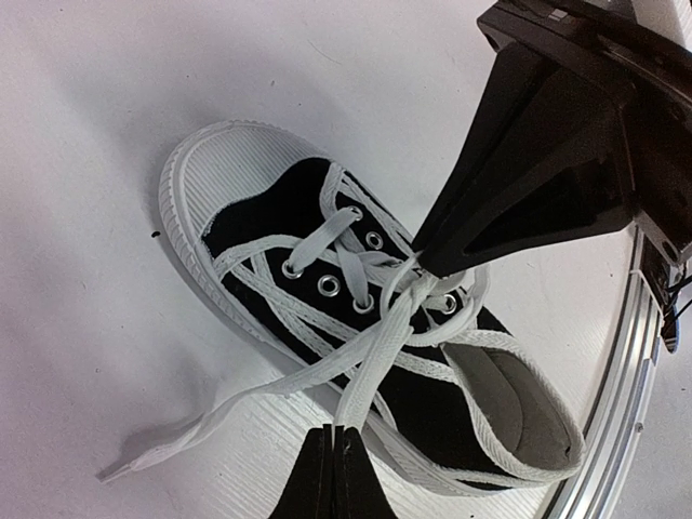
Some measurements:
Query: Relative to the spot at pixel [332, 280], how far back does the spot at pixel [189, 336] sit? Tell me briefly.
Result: About 2.3 cm.
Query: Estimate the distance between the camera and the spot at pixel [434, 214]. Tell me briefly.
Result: About 12.0 cm from the camera.
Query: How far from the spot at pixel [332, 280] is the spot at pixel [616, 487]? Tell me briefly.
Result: They're about 35.2 cm apart.
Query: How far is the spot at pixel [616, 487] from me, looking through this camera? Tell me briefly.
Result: I'd say 22.8 cm.
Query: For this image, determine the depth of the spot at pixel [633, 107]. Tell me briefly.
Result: That's 6.5 cm.
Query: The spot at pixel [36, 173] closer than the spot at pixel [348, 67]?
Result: yes
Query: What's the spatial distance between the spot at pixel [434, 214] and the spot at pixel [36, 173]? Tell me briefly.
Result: About 20.3 cm, straight-line.
